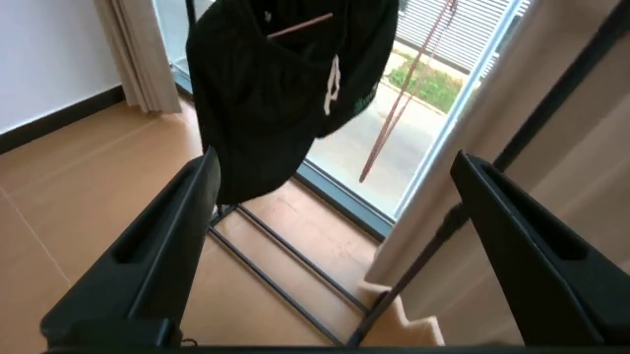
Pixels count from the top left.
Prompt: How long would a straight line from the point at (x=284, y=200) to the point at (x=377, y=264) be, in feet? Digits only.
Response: 1.9

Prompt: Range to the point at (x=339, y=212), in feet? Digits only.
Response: 5.0

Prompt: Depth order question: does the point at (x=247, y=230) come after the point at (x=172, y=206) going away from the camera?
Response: Yes

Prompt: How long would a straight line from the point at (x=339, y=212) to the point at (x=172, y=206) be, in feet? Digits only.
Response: 4.7

